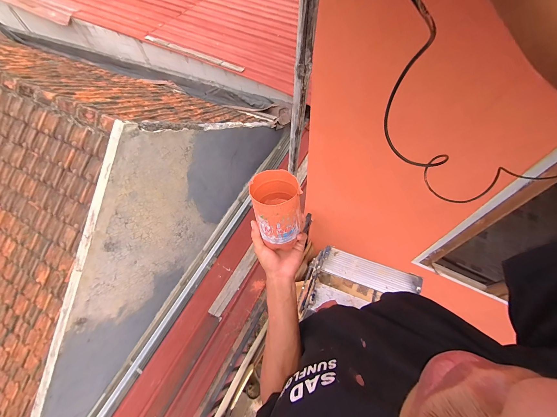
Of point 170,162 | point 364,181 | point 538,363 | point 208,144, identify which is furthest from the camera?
point 208,144

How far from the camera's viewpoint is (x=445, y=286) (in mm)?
1817

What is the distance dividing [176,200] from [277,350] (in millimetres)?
2445

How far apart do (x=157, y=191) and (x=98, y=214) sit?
542mm

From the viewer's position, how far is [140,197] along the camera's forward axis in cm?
215.6

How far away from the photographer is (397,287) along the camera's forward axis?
686 mm

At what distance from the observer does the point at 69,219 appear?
209.2 centimetres

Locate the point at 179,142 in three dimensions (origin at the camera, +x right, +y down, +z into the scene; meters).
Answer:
(-0.969, -0.649, 2.342)

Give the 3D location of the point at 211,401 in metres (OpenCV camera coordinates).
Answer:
(-0.416, 1.204, 1.488)

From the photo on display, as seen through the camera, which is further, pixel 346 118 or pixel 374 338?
pixel 346 118

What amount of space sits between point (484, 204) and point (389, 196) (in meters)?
0.530

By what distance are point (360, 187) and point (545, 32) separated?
5.457 ft

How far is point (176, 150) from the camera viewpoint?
7.686 feet

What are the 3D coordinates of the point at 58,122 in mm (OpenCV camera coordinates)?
(-1933, -757, 2091)

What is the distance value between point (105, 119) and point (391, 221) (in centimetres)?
236.8

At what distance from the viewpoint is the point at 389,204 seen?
5.633 feet

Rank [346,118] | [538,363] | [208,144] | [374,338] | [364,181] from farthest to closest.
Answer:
[208,144], [364,181], [346,118], [374,338], [538,363]

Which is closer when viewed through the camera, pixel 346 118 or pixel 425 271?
pixel 346 118

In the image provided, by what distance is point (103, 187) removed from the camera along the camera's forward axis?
1848 mm

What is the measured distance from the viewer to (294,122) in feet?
1.496

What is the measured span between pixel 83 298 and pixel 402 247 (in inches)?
106.99

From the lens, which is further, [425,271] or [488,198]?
[425,271]

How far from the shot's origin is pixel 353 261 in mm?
736
